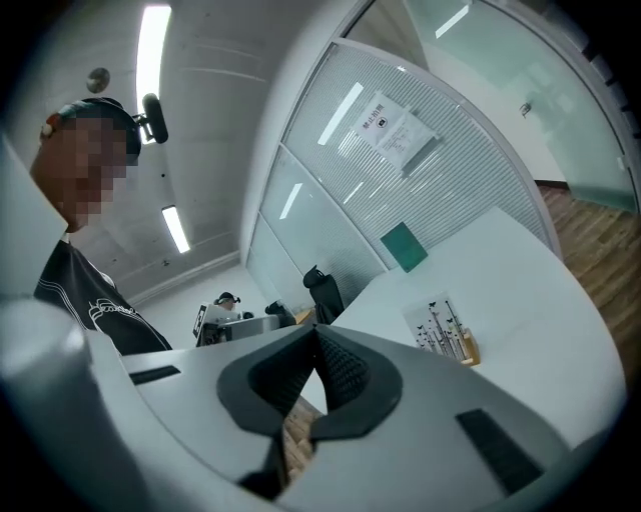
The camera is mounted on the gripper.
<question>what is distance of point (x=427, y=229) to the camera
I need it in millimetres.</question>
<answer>860 mm</answer>
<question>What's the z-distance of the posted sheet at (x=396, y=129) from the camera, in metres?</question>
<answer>0.72 m</answer>
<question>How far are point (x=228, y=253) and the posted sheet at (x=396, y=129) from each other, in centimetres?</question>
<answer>424 cm</answer>
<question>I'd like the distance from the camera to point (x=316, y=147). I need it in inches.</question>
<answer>46 in</answer>
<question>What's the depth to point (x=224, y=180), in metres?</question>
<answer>2.61 m</answer>
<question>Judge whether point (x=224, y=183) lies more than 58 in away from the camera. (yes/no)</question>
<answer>yes</answer>
